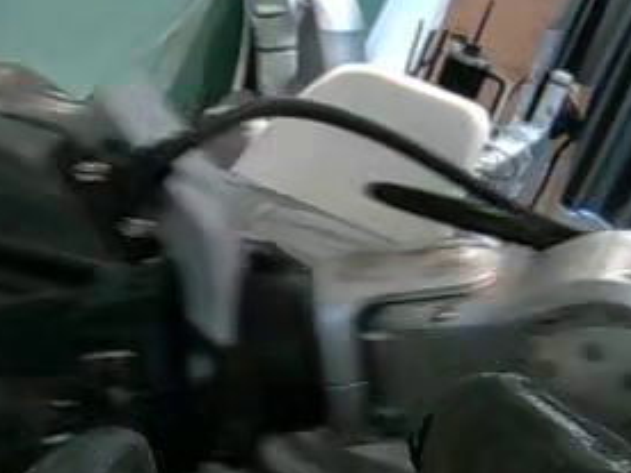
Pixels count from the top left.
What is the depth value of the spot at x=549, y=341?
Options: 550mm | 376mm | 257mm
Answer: 257mm
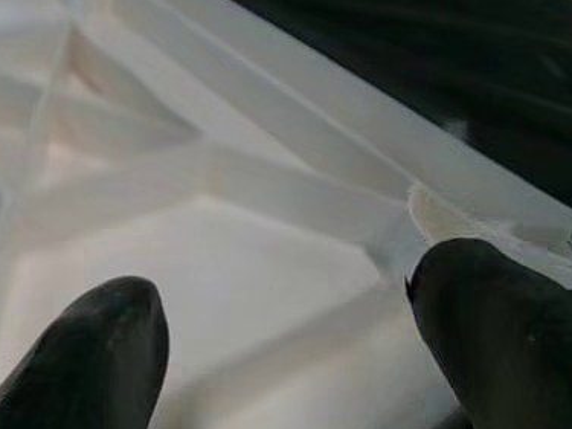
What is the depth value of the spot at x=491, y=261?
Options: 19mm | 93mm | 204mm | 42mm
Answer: 93mm
